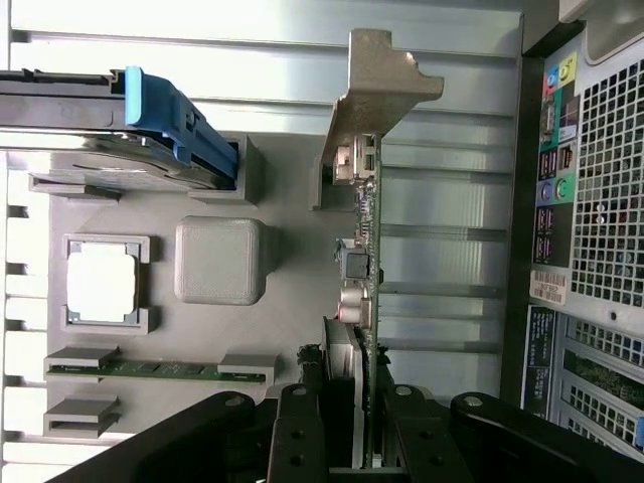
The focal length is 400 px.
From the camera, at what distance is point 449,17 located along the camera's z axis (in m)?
0.27

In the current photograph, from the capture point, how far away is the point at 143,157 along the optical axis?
139mm

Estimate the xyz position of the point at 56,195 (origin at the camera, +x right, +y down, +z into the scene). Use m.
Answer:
(-0.170, -0.033, 0.253)

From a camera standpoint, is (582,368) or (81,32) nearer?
(582,368)

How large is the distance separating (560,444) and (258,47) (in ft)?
0.90

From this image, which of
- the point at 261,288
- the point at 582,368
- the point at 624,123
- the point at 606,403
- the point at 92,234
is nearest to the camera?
the point at 261,288

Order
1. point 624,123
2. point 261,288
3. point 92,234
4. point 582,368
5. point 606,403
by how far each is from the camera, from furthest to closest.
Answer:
point 92,234 → point 582,368 → point 606,403 → point 624,123 → point 261,288

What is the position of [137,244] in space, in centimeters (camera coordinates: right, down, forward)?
(-11.9, -0.2, 25.6)

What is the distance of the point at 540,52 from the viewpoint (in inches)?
9.70

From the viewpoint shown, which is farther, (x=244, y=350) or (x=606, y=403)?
(x=244, y=350)

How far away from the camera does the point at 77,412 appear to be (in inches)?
9.92

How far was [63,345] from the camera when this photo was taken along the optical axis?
0.27 m

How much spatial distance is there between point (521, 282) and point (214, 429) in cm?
22.9

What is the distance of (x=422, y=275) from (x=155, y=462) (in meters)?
0.22

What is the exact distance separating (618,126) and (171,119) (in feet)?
0.67

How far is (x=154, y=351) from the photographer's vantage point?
27.0 centimetres

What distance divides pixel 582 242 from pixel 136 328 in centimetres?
27.1

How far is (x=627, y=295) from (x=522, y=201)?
0.306 feet

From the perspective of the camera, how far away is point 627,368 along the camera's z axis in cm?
19.3

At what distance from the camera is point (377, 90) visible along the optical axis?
0.10 meters

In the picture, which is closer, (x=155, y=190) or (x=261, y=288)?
(x=261, y=288)

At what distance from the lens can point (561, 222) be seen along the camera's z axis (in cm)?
23.0

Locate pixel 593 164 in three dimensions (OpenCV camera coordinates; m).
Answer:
(0.143, -0.043, 0.205)
